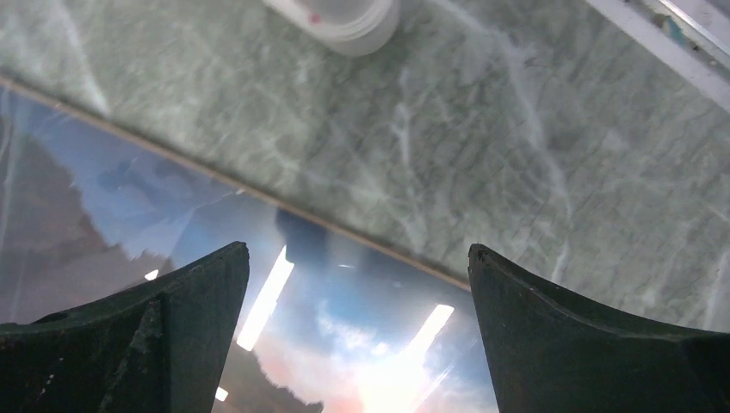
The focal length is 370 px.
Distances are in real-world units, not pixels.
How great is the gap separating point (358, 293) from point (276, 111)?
0.09 meters

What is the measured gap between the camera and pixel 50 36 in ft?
0.56

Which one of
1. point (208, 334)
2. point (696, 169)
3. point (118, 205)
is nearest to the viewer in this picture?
point (208, 334)

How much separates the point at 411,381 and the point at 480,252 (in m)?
0.09

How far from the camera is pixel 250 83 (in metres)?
0.17

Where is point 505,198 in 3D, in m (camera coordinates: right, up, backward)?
(0.060, 0.003, -0.167)

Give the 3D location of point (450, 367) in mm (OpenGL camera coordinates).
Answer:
(39, -81, -185)

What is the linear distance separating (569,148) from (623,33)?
4.9 centimetres

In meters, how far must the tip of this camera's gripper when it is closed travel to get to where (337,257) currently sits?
0.03

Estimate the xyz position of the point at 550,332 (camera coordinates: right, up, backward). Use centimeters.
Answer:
(3.9, -2.8, -8.0)

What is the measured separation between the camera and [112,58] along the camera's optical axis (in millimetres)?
171

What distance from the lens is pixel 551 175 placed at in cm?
16.3

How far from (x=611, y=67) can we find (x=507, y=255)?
0.296ft

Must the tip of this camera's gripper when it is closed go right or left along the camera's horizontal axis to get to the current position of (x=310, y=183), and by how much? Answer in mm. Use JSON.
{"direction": "left", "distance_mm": 23}

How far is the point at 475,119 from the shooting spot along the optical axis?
161 millimetres

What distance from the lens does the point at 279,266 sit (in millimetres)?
184

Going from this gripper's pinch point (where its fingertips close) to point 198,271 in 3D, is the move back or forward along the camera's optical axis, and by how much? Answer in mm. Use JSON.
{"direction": "back", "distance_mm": 40}

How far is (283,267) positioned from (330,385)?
0.07m

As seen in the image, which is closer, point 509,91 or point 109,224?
point 509,91

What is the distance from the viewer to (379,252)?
178 millimetres

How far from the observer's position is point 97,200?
0.613 feet

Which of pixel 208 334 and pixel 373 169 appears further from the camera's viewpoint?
pixel 373 169

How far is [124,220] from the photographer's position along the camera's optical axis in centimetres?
18.8

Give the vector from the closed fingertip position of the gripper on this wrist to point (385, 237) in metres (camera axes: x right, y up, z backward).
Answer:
(0.012, 0.003, -0.027)

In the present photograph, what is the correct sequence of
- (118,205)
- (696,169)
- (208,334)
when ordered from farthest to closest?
(118,205) → (696,169) → (208,334)

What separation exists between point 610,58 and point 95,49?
0.744 ft

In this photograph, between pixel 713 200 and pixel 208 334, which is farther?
pixel 713 200
